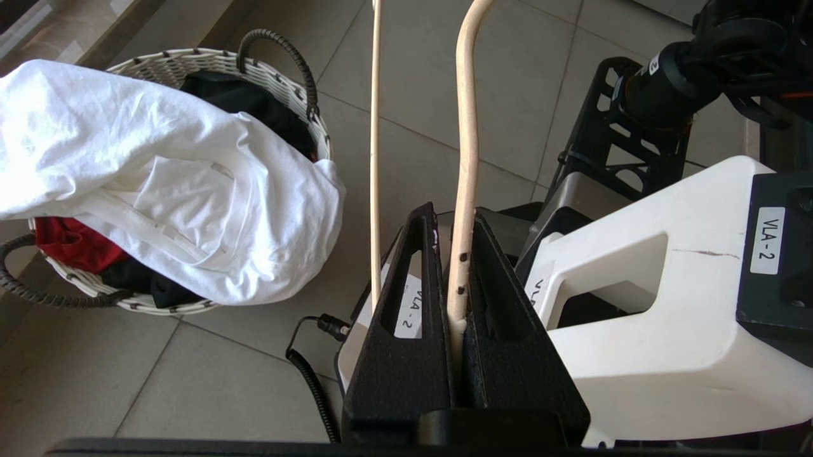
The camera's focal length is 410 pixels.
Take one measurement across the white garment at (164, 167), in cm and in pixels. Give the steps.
Physical size: about 19.5 cm
Edges: (131, 254), (192, 96)
Size in the image = sqrt((192 - 131)^2 + (254 - 96)^2) = 169 px
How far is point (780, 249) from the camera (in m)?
0.20
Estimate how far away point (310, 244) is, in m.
0.52
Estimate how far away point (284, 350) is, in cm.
79.7
